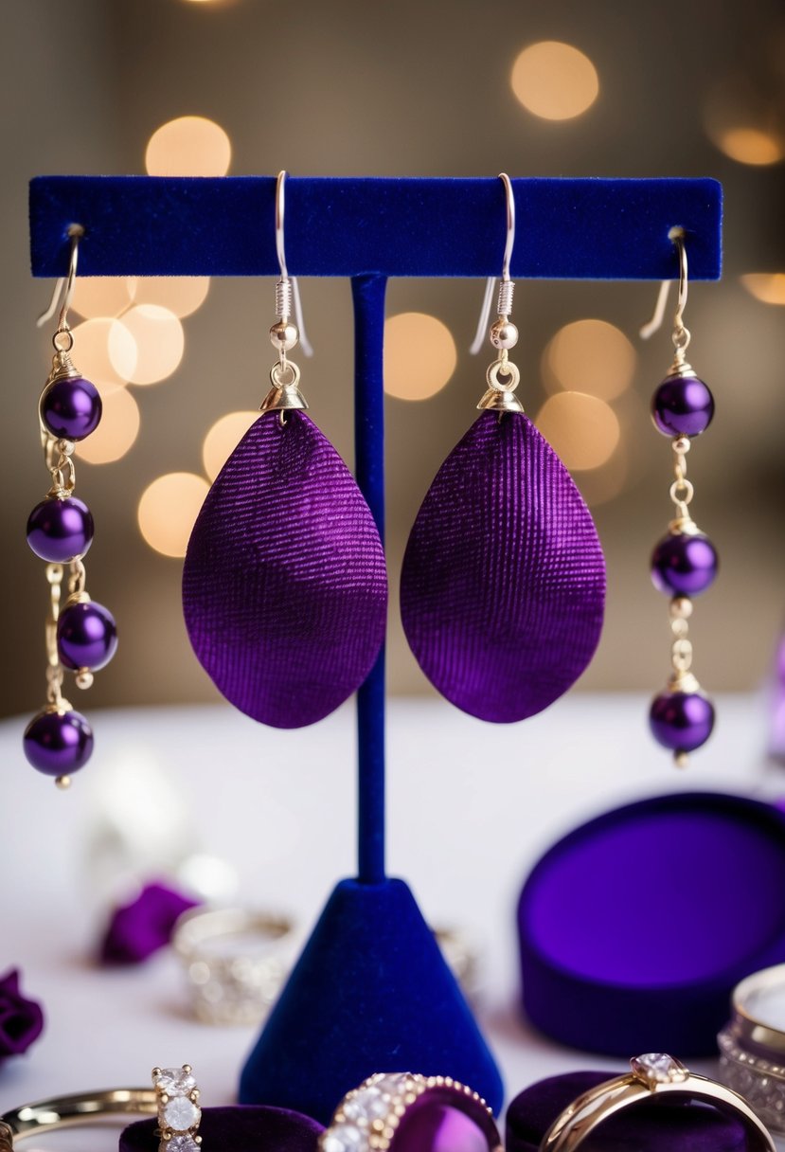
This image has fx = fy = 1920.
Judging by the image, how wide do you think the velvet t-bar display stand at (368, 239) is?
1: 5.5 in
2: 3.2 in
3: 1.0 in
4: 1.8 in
2
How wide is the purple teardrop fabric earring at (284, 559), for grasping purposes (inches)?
0.9 in
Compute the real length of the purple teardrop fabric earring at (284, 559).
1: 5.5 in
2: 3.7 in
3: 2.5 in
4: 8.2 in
3
